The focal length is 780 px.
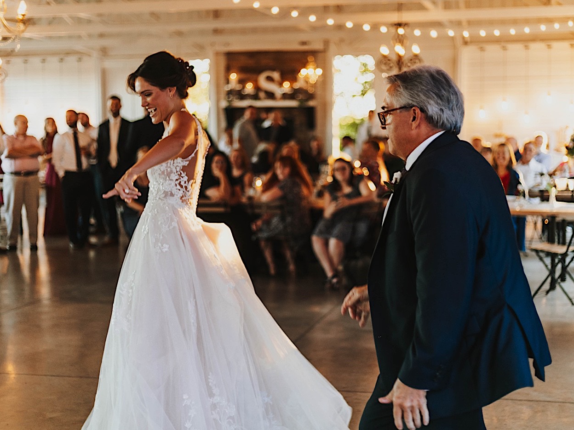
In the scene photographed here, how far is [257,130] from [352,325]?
1202 centimetres

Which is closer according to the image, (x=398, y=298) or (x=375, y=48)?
(x=398, y=298)

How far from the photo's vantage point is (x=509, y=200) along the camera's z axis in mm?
7779

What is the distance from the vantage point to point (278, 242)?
8.67m

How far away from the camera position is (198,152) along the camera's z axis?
3.48m

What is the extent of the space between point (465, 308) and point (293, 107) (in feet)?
55.9

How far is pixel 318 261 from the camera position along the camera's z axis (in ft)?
28.9

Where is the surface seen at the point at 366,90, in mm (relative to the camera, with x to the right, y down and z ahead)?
(2067, -3222, 20140)

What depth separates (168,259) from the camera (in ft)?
10.8

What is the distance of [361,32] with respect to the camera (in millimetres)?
17930

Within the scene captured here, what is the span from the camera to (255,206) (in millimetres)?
7773

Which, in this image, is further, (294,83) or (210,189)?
(294,83)

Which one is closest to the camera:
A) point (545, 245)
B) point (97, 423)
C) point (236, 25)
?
point (97, 423)

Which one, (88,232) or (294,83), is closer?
(88,232)

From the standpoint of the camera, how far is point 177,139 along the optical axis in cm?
321

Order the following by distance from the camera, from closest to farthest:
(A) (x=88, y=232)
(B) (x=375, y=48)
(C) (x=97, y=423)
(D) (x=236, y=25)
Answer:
(C) (x=97, y=423)
(A) (x=88, y=232)
(D) (x=236, y=25)
(B) (x=375, y=48)

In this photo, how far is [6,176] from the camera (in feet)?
32.5

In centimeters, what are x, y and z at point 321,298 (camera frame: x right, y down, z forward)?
(30, 73, 680)

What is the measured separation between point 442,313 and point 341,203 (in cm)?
553

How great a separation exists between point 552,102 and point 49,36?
12.2 metres

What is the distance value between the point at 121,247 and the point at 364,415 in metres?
8.57

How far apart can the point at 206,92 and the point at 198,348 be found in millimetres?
17632

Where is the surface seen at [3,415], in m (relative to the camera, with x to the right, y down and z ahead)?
(-1.38, 0.98, 3.85)
